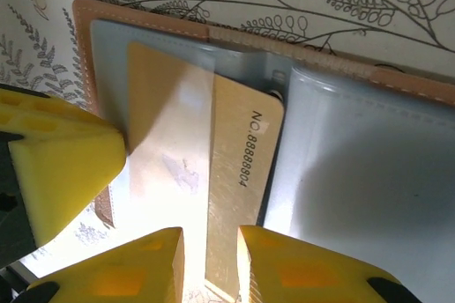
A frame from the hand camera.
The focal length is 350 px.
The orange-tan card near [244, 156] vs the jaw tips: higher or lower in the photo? Higher.
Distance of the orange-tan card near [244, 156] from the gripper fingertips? Approximately 25 millimeters.
